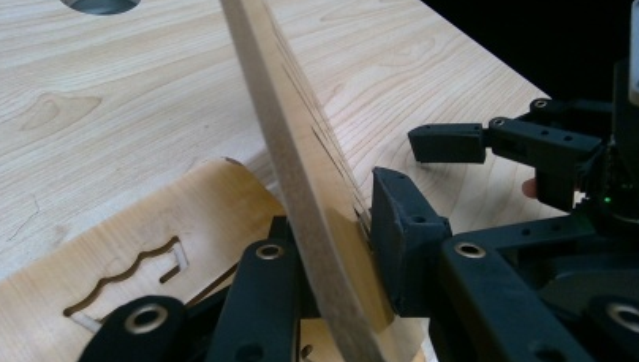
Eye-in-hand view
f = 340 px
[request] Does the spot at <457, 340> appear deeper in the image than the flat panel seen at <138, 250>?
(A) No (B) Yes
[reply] A
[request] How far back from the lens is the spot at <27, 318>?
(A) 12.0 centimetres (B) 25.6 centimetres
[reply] A
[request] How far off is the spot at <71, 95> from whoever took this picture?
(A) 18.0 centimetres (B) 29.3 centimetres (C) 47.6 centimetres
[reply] A
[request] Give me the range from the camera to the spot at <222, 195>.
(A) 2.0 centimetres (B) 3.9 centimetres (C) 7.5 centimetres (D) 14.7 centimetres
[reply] D
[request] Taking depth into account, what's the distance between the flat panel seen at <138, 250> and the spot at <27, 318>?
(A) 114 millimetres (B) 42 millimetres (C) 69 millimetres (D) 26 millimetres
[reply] B
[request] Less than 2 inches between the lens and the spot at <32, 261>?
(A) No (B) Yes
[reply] A
